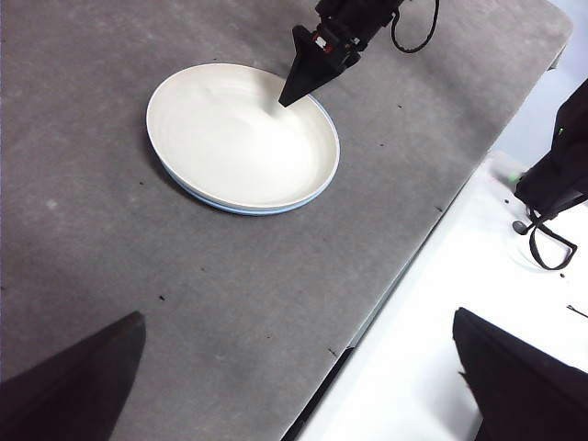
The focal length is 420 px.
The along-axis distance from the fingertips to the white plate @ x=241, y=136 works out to 365 millimetres.
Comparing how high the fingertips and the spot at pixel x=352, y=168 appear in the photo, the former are lower.
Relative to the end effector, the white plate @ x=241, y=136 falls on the left.
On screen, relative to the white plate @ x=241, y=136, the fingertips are lower.
